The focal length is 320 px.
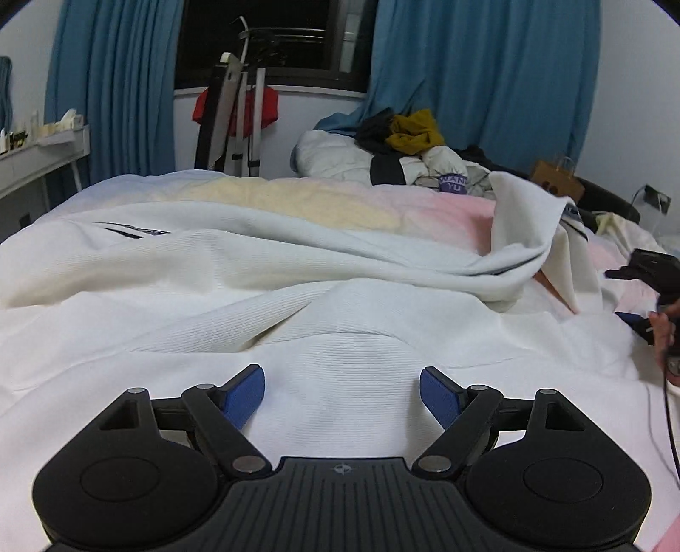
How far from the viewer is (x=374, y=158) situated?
3.691 feet

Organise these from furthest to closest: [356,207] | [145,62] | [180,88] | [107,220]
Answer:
[180,88]
[145,62]
[356,207]
[107,220]

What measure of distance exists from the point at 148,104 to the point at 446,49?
1.541 m

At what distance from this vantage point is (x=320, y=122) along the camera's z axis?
132.6 cm

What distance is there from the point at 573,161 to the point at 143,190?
237.3 centimetres

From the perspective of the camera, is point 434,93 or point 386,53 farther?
point 434,93

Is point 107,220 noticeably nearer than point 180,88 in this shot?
Yes

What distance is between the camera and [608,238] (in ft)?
2.233

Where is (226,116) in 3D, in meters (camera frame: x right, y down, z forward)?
(-0.399, -0.612, 0.907)

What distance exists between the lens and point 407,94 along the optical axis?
51.58 inches

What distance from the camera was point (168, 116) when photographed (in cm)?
125.2

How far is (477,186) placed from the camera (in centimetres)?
111.8

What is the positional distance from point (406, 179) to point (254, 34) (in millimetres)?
856

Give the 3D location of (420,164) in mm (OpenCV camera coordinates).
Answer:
(282, -498, 1111)

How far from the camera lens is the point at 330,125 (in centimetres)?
128.7

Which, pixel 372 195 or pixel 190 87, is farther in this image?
pixel 190 87

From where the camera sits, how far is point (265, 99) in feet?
4.180

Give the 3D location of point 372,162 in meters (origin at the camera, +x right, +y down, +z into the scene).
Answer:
(0.100, -0.499, 1.110)

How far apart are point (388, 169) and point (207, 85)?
1.108 metres

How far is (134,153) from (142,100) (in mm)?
290

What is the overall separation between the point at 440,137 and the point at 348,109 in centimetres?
55.0

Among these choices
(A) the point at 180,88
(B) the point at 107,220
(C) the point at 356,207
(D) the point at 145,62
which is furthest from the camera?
(A) the point at 180,88

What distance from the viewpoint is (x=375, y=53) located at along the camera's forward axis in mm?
1130
